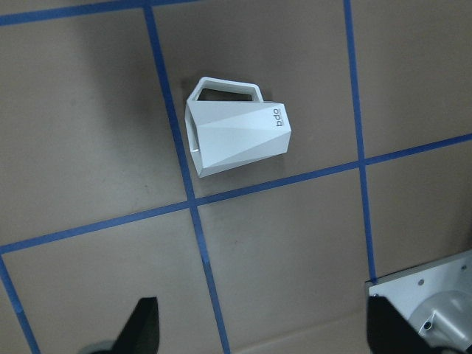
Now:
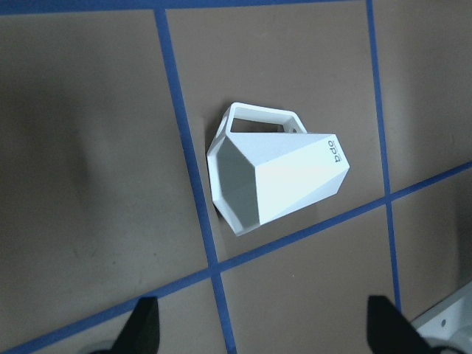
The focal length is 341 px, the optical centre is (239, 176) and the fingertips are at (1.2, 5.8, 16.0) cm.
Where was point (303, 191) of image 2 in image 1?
[242, 148]
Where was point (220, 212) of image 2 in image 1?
[193, 159]
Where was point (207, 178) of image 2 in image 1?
[185, 135]
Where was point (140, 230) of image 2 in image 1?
[135, 167]
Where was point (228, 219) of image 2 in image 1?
[195, 165]
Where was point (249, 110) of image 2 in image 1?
[217, 83]
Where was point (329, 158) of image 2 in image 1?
[271, 122]
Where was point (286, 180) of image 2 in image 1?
[226, 137]
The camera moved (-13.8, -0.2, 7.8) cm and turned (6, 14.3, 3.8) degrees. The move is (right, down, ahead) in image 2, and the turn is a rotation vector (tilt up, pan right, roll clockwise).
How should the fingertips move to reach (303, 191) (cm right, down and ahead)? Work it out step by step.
Match in image 1: (242, 148)
Lens distortion: small
With the camera's turn undone = (242, 148) rotated by (-6, -14.3, -3.8) degrees = (155, 186)
Parallax in x = 155 - 303 = -148 px
Pixels from centre = 155 - 239 = -84 px
Depth = (focal length * move right - pixels from centre * move ahead) / parallax = (341 * (-13.8) - (-84) * 7.8) / (-148) = (-4705.8 - (-655.2)) / (-148) = -4050.6 / (-148) = 27.4 cm
Right of the camera = (x - centre x) * depth / focal length = (303 - 239) * 27.4 / 341 = 5.1 cm
Down from the camera = (y - centre y) * depth / focal length = (191 - 176) * 27.4 / 341 = 1.2 cm
Offset = (right, down, depth) - fingertips = (5.1, 1.2, 27.4) - (1.2, 5.8, 16.0) = (3.9, -4.6, 11.4) cm
Would closing now pinch that exact spot? no
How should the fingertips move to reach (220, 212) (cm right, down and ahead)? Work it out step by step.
Match in image 1: (193, 159)
Lens distortion: small
With the camera's turn undone = (193, 159) rotated by (-6, -14.3, -3.8) degrees = (101, 201)
Parallax in x = 101 - 220 = -119 px
Pixels from centre = 101 - 239 = -138 px
Depth = (focal length * move right - pixels from centre * move ahead) / parallax = (341 * (-13.8) - (-138) * 7.8) / (-119) = (-4705.8 - (-1076.4)) / (-119) = -3629.4 / (-119) = 30.5 cm
Right of the camera = (x - centre x) * depth / focal length = (220 - 239) * 30.5 / 341 = -1.7 cm
Down from the camera = (y - centre y) * depth / focal length = (212 - 176) * 30.5 / 341 = 3.2 cm
Offset = (right, down, depth) - fingertips = (-1.7, 3.2, 30.5) - (1.2, 5.8, 16.0) = (-2.9, -2.6, 14.5) cm
Would closing now pinch that exact spot? no
